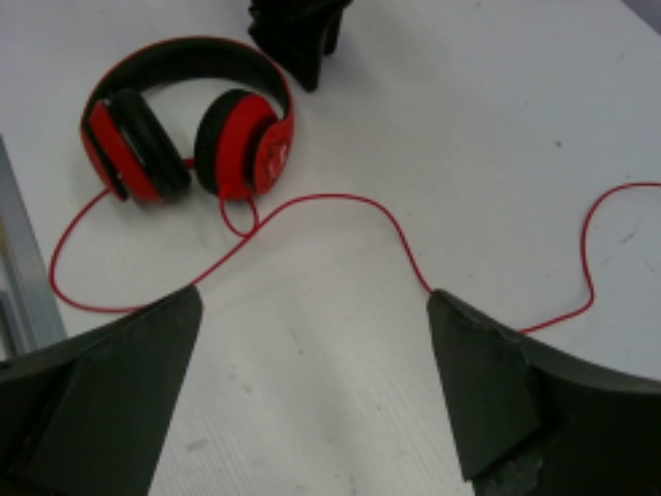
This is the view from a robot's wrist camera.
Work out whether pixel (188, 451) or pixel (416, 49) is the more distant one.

pixel (416, 49)

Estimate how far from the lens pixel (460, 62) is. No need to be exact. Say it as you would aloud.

forty-four centimetres

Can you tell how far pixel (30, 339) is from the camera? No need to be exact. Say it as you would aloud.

thirty-one centimetres

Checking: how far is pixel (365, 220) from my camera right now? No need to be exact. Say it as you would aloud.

thirty-six centimetres

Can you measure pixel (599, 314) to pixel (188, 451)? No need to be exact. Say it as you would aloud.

thirty-five centimetres

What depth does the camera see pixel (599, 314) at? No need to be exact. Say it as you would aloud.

thirty-four centimetres

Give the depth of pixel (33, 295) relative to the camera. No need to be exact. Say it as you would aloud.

thirty-two centimetres

